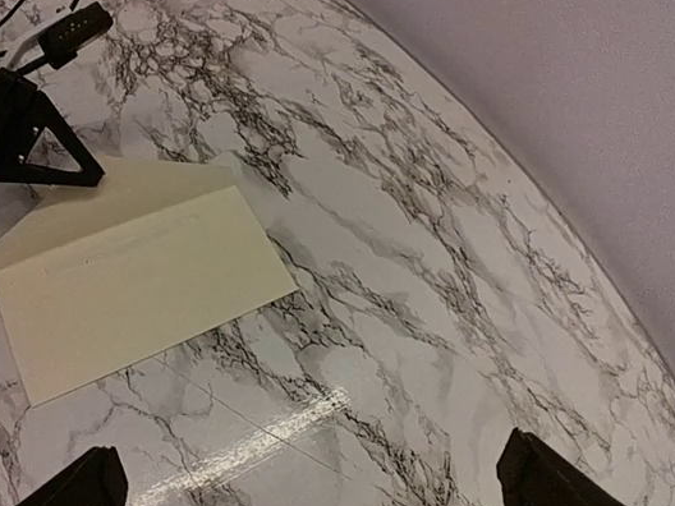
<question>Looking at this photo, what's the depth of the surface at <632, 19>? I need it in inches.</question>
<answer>15</answer>
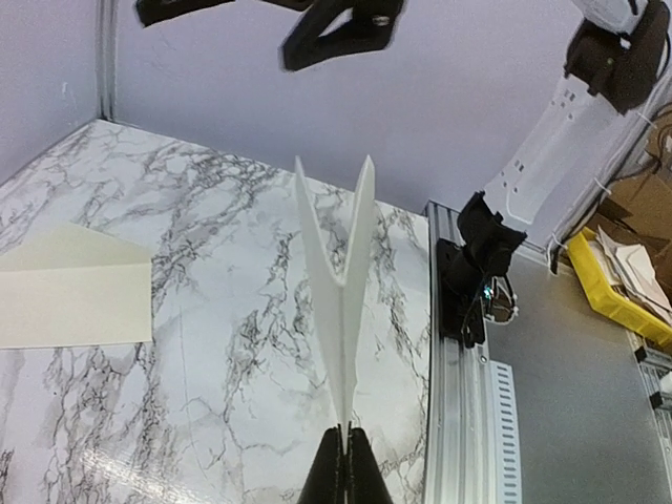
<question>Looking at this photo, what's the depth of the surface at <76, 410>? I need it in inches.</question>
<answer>10</answer>
